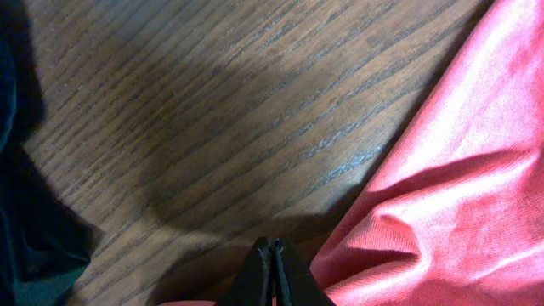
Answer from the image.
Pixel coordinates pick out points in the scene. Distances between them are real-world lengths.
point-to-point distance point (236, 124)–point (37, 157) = 0.11 m
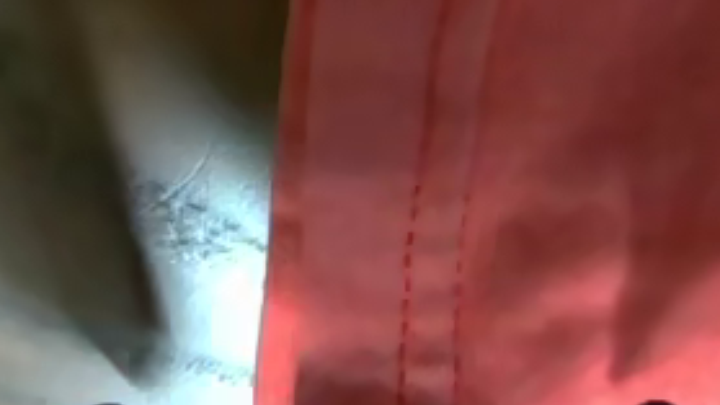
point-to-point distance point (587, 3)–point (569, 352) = 0.04 m
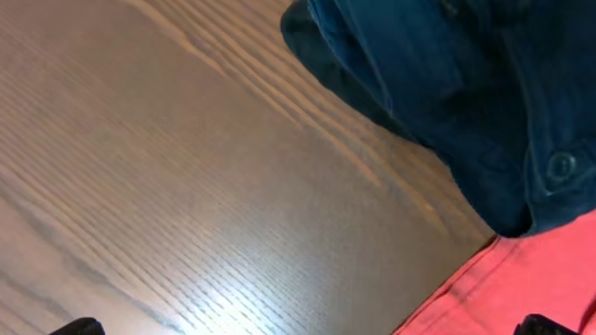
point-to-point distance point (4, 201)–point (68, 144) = 0.07 m
